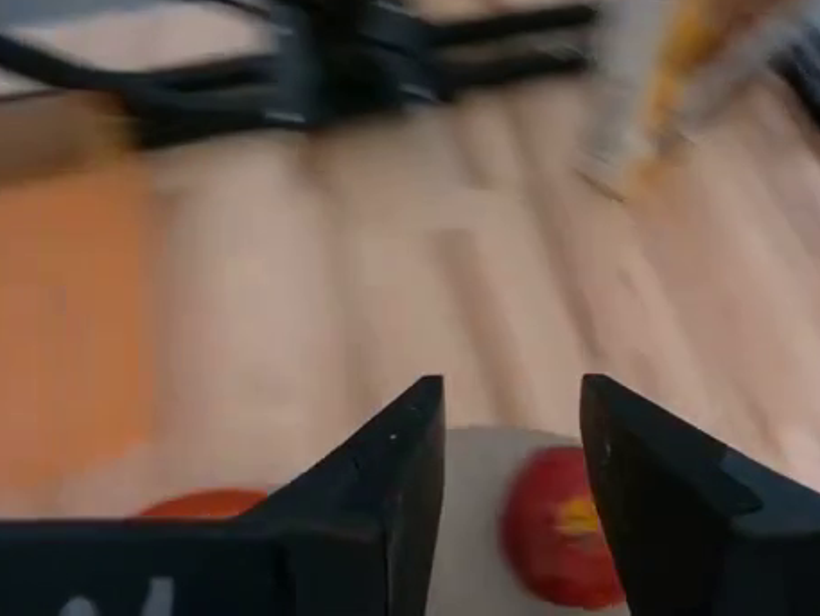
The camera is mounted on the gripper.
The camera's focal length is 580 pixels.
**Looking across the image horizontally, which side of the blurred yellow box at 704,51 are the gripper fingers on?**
left

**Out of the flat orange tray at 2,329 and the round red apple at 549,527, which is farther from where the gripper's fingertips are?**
the flat orange tray

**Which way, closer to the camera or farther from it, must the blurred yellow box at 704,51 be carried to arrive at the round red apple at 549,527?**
closer

